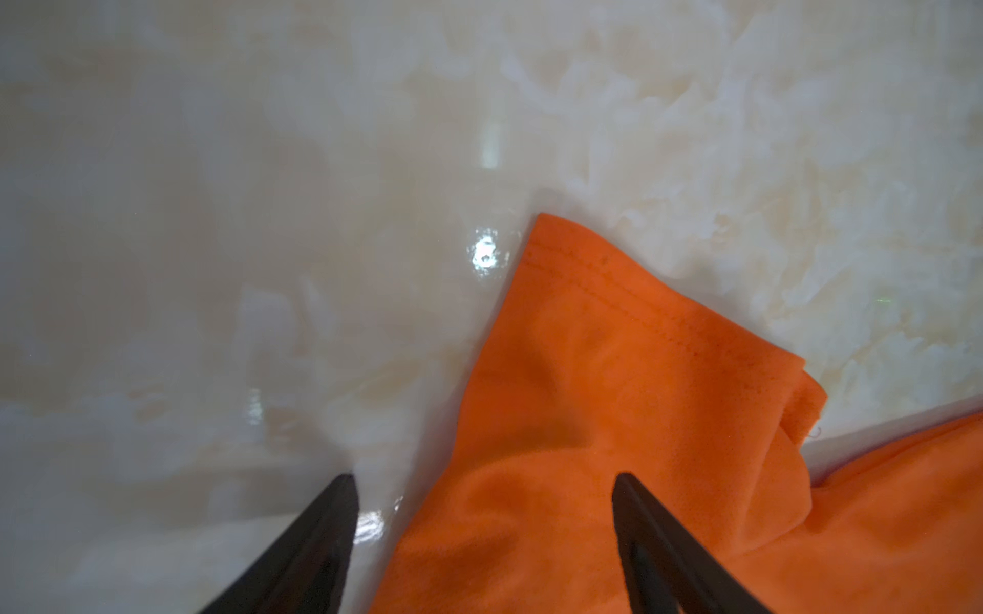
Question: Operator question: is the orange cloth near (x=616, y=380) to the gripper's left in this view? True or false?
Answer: False.

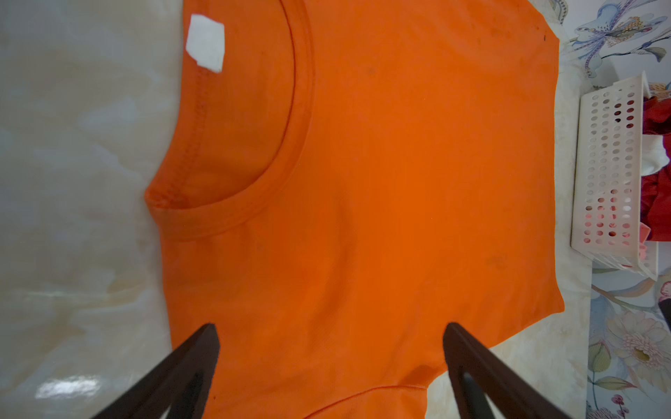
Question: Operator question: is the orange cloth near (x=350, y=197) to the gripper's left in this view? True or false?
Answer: False.

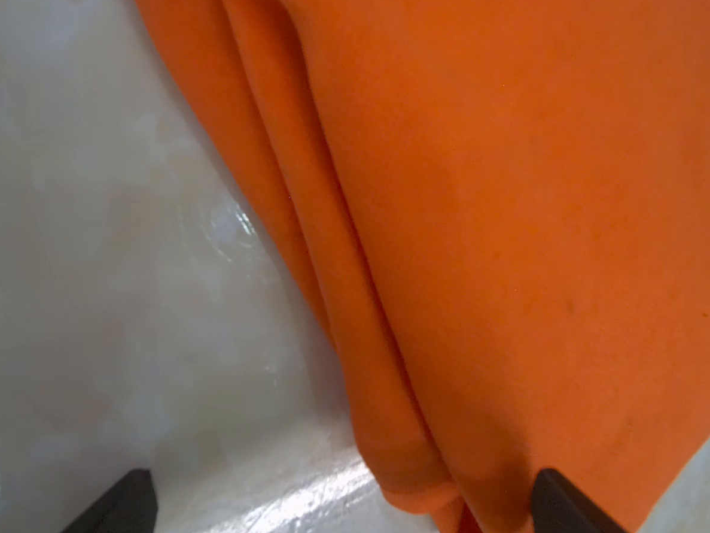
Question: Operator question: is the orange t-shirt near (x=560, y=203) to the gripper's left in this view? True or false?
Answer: False.

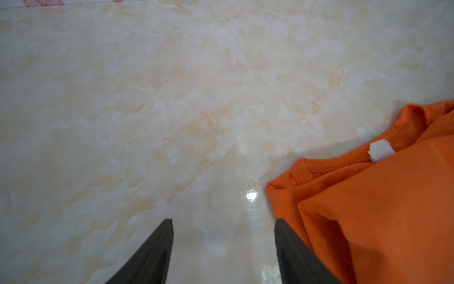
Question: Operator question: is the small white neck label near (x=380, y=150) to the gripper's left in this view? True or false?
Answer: False.

